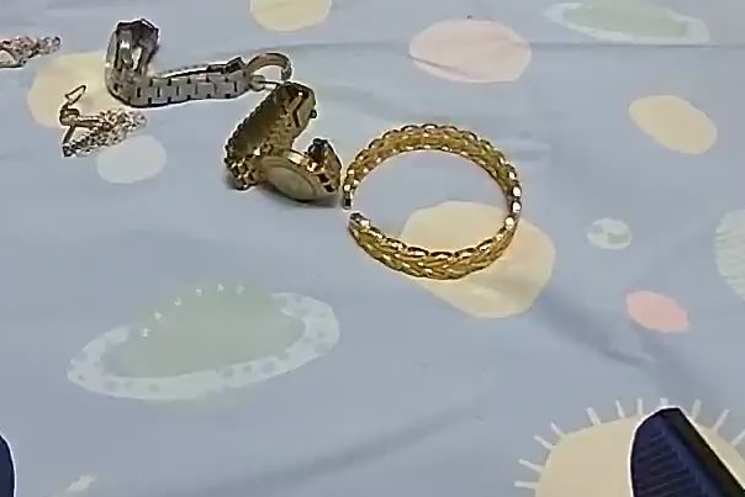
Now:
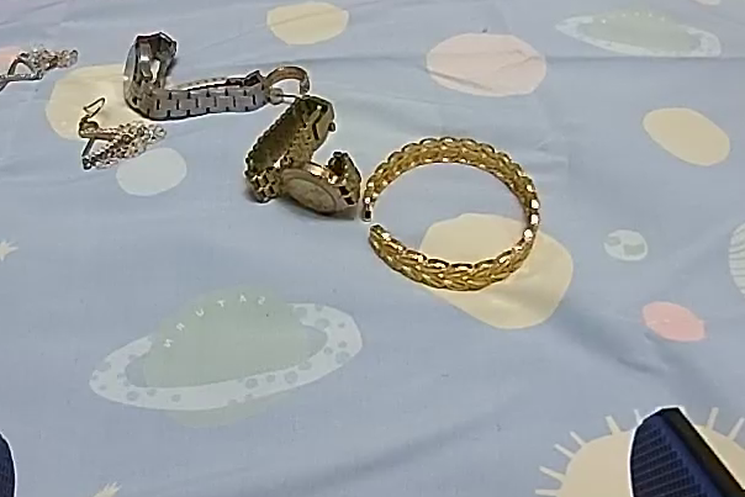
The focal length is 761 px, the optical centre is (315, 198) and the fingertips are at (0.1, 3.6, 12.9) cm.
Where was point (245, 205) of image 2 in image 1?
[225, 192]
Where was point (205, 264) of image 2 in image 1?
[183, 253]
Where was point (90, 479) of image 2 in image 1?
[68, 469]
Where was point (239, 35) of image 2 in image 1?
[222, 22]
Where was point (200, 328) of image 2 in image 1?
[177, 318]
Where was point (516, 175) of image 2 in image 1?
[498, 163]
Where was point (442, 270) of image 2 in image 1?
[422, 259]
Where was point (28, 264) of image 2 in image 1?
[8, 253]
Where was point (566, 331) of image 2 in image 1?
[548, 320]
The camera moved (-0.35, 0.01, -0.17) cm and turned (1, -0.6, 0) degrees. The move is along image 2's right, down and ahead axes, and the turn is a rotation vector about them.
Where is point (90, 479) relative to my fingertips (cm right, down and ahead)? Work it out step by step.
Match in image 1: (68, 469)
Lens distortion: too large to triangulate
Estimated depth ≈ 18.0 cm
Right of the camera ≈ -5.8 cm
Down from the camera ≈ 7.2 cm
Offset = (right, down, depth) - fingertips = (-5.8, 7.2, 18.0) - (0.1, 3.6, 12.9) = (-5.9, 3.6, 5.1) cm
Between the fingers? no
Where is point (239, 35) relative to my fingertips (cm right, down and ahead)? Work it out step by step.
Match in image 1: (222, 22)
Lens distortion: small
With the camera's turn undone = (222, 22) rotated by (-1, 0.6, 0) degrees = (230, 36)
Disparity in x = 230 - 239 = -9 px, too small to triangulate
Estimated depth ≈ 31.9 cm
Right of the camera ≈ -3.2 cm
Down from the camera ≈ -7.0 cm
Offset = (right, down, depth) - fingertips = (-3.2, -7.0, 31.9) - (0.1, 3.6, 12.9) = (-3.3, -10.6, 19.0) cm
Between the fingers? no
